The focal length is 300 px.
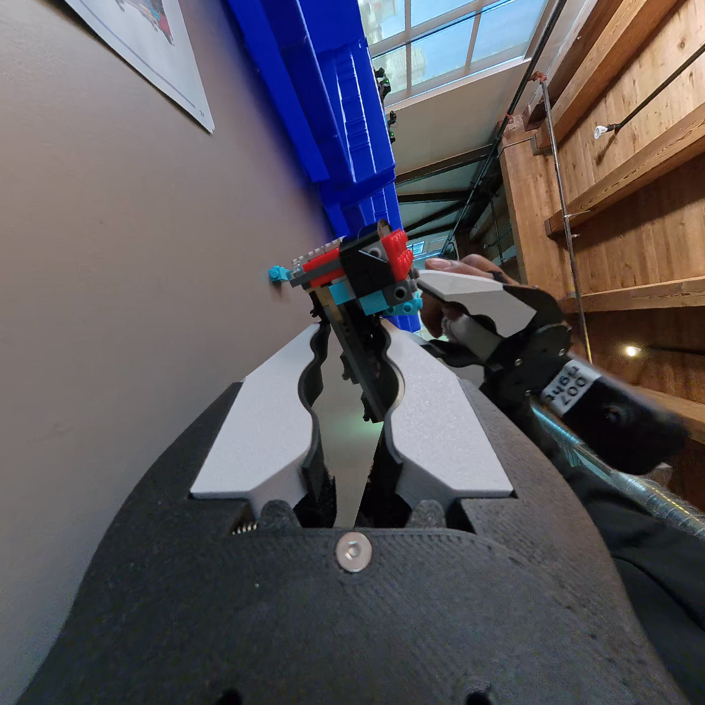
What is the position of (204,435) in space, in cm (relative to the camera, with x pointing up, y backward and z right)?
(-2.1, -7.6, -3.8)

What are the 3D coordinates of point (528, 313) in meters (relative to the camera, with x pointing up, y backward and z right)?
(0.026, -0.198, 0.118)

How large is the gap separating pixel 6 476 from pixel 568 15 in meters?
4.94

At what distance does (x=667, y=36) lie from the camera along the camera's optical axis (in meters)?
2.49

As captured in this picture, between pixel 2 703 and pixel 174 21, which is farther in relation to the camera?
pixel 174 21

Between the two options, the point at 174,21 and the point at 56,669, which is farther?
the point at 174,21

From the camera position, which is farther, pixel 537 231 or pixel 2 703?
pixel 537 231

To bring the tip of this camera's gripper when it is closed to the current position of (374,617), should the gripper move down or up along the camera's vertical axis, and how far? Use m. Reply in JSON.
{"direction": "down", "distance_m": 0.055}

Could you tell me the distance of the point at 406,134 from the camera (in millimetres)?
4243

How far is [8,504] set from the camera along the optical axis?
60mm

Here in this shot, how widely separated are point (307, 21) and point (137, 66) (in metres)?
0.46

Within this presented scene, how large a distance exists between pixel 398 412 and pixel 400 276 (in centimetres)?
5.3

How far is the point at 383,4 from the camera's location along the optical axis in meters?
2.60

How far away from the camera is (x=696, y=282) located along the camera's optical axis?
236.4cm

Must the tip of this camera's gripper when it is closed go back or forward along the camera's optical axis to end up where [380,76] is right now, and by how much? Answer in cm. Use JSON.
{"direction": "forward", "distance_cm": 179.3}

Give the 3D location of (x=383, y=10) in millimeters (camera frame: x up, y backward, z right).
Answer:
(3067, -2652, 278)

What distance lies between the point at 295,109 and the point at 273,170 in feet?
0.28

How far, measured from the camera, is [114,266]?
3.67 inches

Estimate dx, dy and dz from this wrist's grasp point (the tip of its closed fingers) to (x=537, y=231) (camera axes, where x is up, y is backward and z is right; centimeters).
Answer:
(185.6, -441.2, 284.7)

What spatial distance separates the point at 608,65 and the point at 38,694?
477.6cm

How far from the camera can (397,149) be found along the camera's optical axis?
4.55 m

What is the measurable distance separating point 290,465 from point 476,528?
41mm

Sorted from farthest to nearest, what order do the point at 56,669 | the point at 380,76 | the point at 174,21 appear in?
the point at 380,76, the point at 174,21, the point at 56,669

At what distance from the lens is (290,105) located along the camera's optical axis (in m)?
0.28

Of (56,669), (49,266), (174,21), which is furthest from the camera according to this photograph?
(174,21)

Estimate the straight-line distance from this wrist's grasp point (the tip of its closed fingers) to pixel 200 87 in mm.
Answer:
156

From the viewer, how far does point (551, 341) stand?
217mm
